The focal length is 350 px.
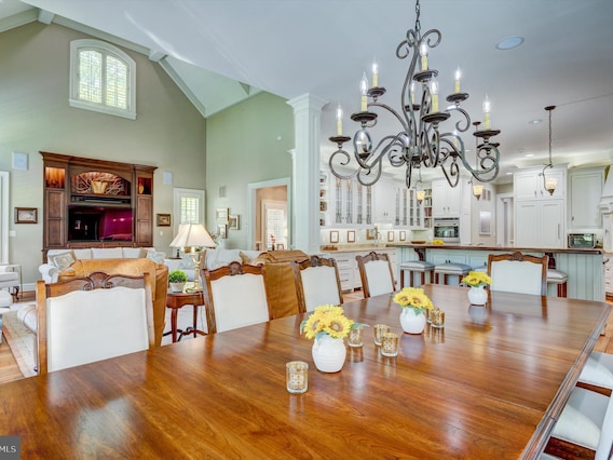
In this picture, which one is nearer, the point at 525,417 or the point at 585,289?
the point at 525,417

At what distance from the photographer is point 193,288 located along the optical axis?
3521mm

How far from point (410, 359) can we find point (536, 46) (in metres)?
3.35

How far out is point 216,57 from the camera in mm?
3645

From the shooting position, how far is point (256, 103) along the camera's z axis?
24.3ft

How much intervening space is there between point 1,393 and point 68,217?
24.9ft

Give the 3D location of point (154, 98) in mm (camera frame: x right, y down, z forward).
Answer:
(-3766, -3249, 8592)

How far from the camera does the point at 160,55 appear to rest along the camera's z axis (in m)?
8.38

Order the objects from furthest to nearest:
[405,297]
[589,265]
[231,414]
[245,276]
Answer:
[589,265]
[245,276]
[405,297]
[231,414]

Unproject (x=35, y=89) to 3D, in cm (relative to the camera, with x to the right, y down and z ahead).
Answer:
(-545, -282, 684)

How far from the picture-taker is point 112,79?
800cm

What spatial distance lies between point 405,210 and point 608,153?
13.5ft

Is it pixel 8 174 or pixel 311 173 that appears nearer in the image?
pixel 311 173

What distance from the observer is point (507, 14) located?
280cm

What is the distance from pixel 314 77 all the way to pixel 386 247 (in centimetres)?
529

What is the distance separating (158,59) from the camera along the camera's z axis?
857 cm

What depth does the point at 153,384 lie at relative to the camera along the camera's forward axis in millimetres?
1085

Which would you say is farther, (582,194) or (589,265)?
(582,194)

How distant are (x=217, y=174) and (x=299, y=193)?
478cm

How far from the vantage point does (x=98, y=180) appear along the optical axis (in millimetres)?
7765

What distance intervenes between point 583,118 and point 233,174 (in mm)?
6373

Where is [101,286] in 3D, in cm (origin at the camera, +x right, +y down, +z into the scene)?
(-88, 24, 147)

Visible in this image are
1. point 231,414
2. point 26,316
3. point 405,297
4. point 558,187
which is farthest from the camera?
point 558,187
